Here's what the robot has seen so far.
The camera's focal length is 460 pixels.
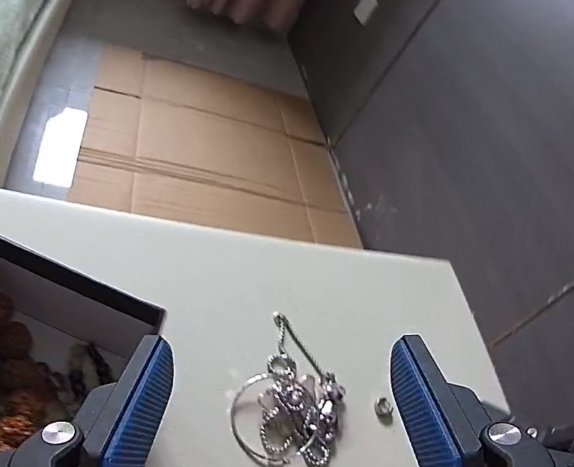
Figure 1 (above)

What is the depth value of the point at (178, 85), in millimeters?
1187

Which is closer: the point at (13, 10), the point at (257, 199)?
point at (13, 10)

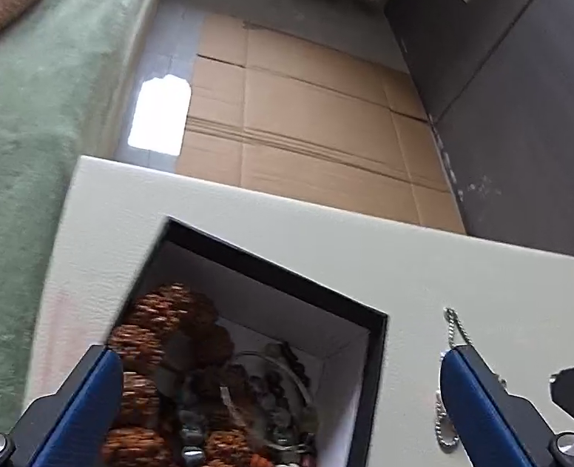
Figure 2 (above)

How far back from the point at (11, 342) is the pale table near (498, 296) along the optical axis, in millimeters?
134

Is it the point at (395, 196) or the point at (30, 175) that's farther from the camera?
point at (395, 196)

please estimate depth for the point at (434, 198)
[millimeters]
1074

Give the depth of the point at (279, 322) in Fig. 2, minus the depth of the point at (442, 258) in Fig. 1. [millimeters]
-666

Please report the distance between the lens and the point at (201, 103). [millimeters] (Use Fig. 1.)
1180

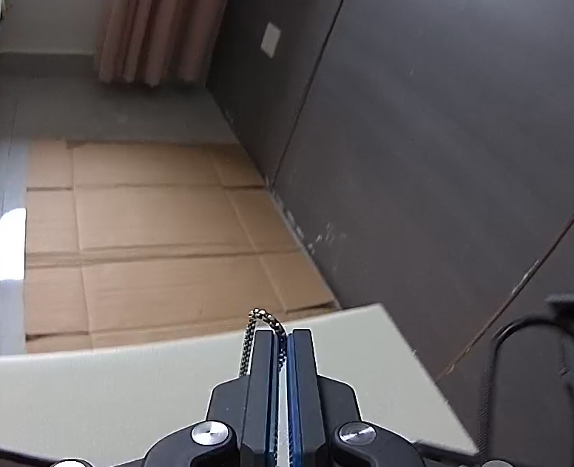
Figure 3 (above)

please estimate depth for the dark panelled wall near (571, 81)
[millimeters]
544

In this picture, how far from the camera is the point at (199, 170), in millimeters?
1296

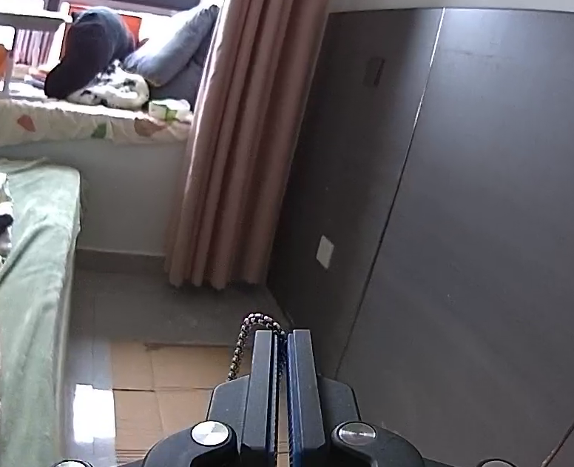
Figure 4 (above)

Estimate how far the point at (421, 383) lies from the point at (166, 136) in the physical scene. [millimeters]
1222

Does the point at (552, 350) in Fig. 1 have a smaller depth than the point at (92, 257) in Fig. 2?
No.

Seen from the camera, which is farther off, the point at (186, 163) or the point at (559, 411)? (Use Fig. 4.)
point at (186, 163)

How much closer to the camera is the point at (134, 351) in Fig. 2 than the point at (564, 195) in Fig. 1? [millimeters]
515

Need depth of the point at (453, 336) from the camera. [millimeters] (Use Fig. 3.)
770

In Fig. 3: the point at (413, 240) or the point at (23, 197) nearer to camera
point at (413, 240)

